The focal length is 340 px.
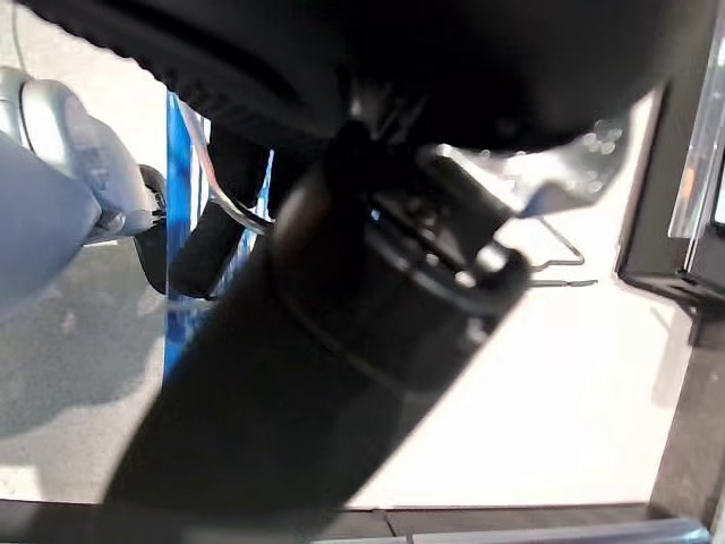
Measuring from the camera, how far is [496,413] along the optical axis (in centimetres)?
69.2

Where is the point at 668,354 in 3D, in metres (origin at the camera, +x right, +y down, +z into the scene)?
(0.785, 0.162, 0.866)

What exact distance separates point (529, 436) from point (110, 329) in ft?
2.606

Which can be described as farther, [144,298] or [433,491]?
[433,491]

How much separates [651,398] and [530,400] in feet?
1.363

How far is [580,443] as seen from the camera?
0.791 m

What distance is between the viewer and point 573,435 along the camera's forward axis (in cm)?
77.9

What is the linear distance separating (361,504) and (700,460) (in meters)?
0.850

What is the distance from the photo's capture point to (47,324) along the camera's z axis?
0.445m

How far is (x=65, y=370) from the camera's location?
455mm

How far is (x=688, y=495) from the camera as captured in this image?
81.5cm

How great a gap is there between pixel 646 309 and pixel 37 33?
1.217 m

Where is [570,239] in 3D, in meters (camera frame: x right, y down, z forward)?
(0.427, -0.106, 0.703)

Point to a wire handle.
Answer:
(223, 202)

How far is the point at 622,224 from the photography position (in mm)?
743

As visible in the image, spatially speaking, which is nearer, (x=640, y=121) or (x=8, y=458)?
(x=8, y=458)

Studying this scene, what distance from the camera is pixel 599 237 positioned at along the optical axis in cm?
72.9
